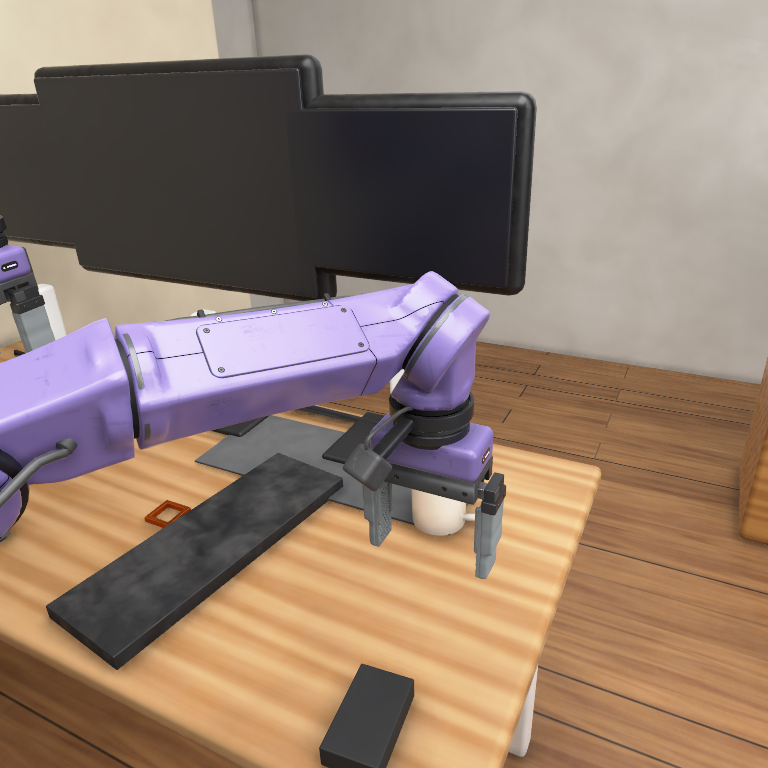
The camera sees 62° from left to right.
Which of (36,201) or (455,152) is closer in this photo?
(455,152)

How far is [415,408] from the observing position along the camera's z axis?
1.637 feet

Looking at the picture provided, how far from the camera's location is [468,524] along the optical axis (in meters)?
0.996

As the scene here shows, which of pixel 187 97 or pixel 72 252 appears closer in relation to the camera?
pixel 187 97

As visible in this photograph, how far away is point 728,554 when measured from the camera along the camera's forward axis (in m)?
1.997

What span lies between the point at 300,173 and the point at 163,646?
2.317ft

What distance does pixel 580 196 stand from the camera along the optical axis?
3.026 m

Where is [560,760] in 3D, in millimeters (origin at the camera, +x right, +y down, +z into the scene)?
(392, 837, 1429)

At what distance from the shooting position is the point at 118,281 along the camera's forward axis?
2.040 m

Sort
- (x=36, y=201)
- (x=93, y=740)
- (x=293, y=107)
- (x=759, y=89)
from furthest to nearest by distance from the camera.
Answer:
(x=759, y=89)
(x=93, y=740)
(x=36, y=201)
(x=293, y=107)

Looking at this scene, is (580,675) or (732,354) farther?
(732,354)

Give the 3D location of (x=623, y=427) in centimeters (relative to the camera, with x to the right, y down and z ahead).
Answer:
(100.7, 18.3, 270.2)

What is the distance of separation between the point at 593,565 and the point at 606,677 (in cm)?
41.0

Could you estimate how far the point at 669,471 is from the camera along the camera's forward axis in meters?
2.406

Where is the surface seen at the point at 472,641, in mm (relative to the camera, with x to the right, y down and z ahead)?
(109, 318, 795)

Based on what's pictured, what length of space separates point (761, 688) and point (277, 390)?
1.696 m

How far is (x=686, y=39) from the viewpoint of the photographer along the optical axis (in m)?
2.597

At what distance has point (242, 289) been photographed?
3.864ft

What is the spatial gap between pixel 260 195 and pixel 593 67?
7.569ft

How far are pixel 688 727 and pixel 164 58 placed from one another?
237.8cm

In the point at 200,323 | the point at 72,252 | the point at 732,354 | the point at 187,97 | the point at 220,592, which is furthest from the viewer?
the point at 732,354

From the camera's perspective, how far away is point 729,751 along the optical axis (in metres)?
1.434

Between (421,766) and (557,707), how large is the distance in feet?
3.420
